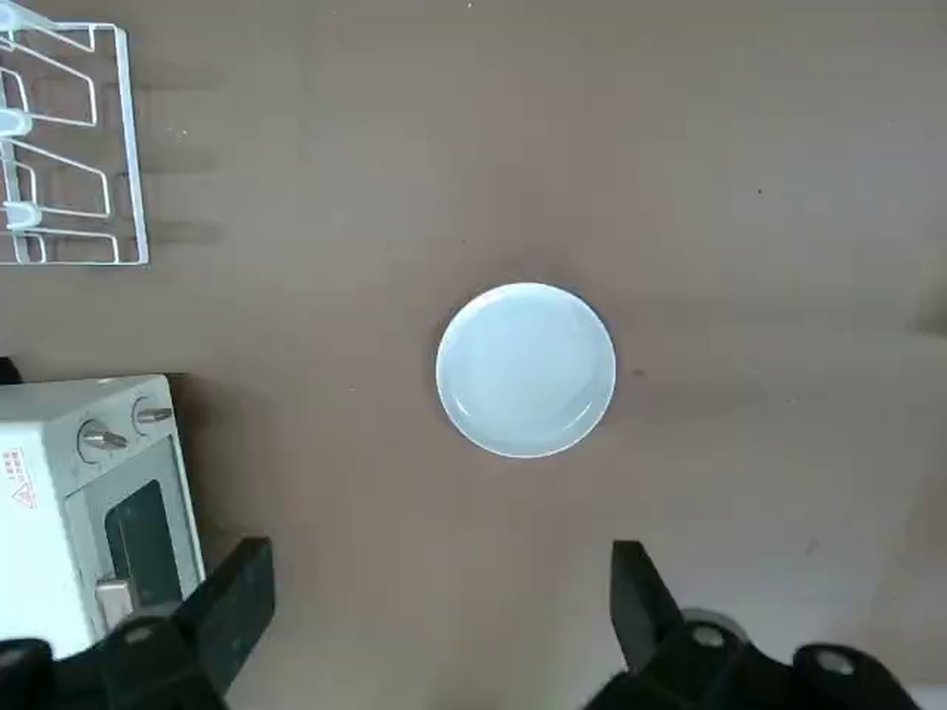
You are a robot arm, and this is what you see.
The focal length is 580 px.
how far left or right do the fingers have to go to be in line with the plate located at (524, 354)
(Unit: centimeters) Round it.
right: 5 cm
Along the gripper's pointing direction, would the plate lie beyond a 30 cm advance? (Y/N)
Y
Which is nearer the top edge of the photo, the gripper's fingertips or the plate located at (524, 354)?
the plate located at (524, 354)
